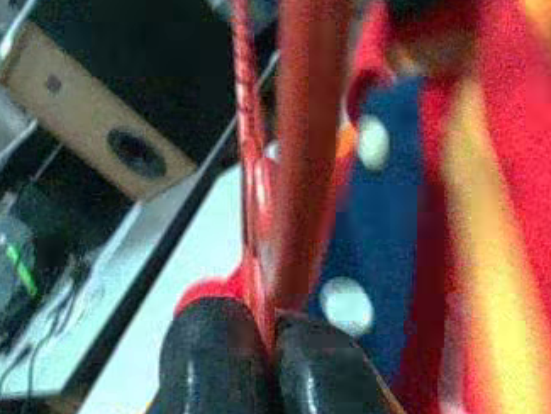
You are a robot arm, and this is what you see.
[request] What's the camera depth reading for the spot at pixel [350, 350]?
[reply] Around 77 mm.
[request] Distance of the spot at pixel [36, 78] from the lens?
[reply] Around 1117 mm.
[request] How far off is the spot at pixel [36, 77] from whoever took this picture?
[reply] Around 1118 mm.
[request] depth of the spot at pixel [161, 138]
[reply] Around 1056 mm.
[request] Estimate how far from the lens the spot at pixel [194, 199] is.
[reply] Around 1027 mm.
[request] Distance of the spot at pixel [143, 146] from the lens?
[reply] Around 1095 mm.
